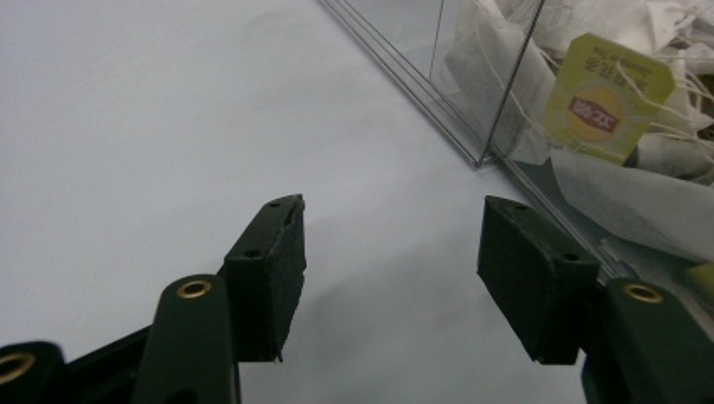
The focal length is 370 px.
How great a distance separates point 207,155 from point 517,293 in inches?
5.17

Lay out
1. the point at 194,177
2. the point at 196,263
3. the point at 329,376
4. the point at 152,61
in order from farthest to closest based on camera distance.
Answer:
the point at 152,61, the point at 194,177, the point at 196,263, the point at 329,376

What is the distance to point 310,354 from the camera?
108 millimetres

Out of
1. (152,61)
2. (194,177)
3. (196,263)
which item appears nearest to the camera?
(196,263)

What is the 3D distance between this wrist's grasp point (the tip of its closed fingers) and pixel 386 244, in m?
0.018

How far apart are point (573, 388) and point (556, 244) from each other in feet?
0.192

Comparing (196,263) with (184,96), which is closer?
(196,263)

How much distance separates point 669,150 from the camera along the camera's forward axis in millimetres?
93

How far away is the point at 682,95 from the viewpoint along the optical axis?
8.9cm

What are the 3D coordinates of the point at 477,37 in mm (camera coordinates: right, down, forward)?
(44, -60, 133)

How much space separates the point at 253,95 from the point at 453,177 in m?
0.105

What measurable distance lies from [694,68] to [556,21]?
0.038 m

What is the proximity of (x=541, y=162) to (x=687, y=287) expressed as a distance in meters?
0.054

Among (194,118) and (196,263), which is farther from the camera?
(194,118)

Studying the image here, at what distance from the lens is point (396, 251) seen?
129 mm

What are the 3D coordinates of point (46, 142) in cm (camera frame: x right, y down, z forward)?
(-13.8, -2.7, 16.1)

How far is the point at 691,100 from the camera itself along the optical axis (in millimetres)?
90

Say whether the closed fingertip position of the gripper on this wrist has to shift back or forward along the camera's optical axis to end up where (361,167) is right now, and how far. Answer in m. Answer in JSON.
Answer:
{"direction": "forward", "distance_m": 0.039}

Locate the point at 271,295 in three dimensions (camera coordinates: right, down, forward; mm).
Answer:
(-16, 17, 67)

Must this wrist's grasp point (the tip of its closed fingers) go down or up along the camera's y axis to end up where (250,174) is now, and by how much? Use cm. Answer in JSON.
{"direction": "up", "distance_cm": 1.9}

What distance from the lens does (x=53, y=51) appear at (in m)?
0.203

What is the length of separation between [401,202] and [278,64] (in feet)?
0.358

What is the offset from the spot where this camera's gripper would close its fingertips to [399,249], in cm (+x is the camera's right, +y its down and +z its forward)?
(0.5, 0.9, 1.6)

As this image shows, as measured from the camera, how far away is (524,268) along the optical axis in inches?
2.95

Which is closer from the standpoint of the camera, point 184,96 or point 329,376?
point 329,376

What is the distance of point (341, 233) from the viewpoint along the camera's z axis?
133 millimetres

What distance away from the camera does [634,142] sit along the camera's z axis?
9.6cm
